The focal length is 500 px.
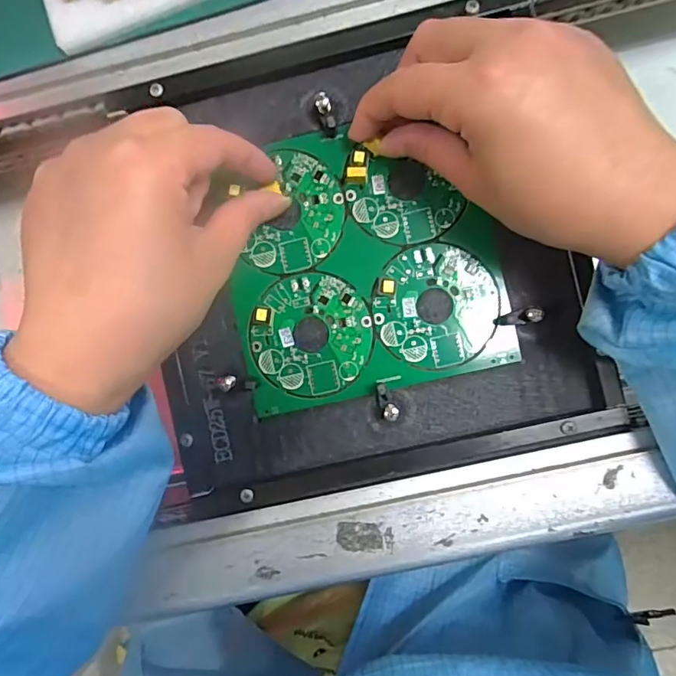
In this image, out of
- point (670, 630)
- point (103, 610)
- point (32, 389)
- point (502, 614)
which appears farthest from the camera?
point (670, 630)

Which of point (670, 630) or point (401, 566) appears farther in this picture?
point (670, 630)

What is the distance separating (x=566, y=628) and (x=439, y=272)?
28.2 cm

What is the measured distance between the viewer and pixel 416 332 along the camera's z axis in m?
0.267

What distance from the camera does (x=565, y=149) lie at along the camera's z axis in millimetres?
187

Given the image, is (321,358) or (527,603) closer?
(321,358)

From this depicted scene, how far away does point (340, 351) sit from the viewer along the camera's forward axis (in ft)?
0.885

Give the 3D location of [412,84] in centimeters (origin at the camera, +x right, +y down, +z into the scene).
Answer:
(3.1, -10.6, 20.8)

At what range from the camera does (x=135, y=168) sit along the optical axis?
0.187 m

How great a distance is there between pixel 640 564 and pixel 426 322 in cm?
100.5

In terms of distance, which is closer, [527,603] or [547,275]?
[547,275]

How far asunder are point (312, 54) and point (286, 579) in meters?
0.284

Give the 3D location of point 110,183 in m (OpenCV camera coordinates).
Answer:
(-0.085, -0.058, 0.186)

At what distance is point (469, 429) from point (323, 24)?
0.760ft

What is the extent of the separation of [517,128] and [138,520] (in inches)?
9.15

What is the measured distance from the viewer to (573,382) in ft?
0.858

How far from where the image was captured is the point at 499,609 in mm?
357

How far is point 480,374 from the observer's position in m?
0.266

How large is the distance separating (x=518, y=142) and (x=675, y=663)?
1244 millimetres

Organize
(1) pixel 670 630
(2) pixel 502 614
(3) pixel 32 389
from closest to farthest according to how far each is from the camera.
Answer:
(3) pixel 32 389 → (2) pixel 502 614 → (1) pixel 670 630

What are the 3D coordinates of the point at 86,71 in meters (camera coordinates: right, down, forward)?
(-0.137, -0.145, 0.271)

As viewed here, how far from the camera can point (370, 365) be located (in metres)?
0.269

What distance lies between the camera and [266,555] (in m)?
0.262
